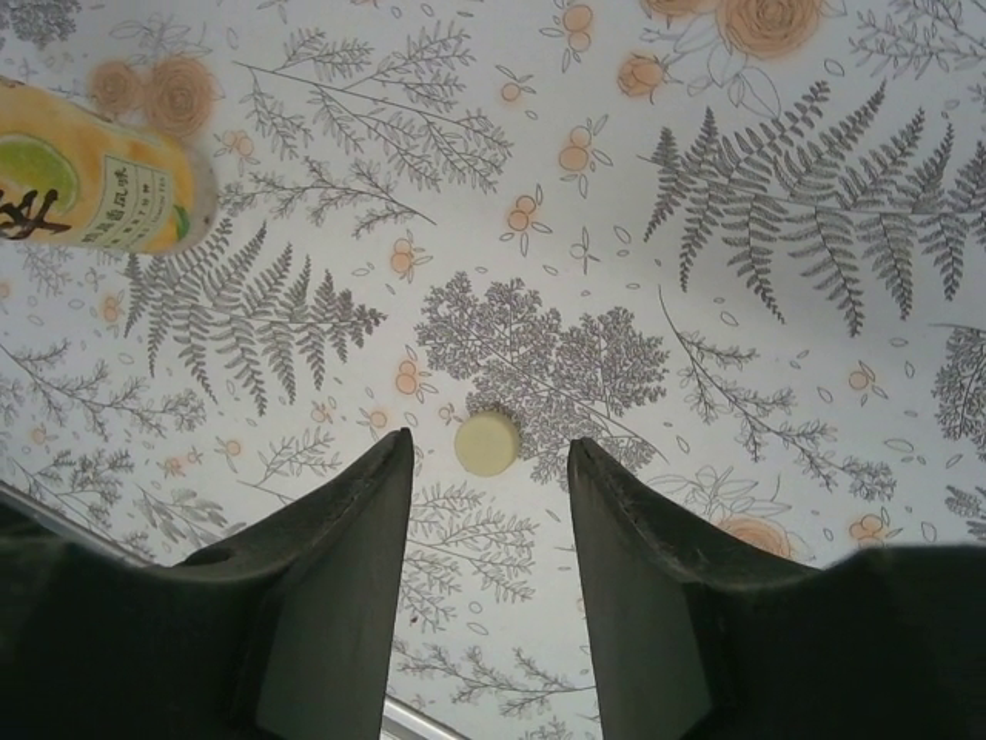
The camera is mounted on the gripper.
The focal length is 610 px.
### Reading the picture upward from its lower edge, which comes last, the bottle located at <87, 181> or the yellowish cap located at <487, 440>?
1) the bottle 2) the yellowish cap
1

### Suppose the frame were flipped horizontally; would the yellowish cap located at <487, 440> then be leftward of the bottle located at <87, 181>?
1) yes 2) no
1

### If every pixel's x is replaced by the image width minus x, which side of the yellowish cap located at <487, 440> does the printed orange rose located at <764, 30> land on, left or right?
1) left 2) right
1

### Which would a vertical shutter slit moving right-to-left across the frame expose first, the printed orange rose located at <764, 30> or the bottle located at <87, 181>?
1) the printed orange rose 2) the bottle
1

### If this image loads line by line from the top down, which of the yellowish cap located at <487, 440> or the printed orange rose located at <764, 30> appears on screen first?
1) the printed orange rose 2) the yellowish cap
1

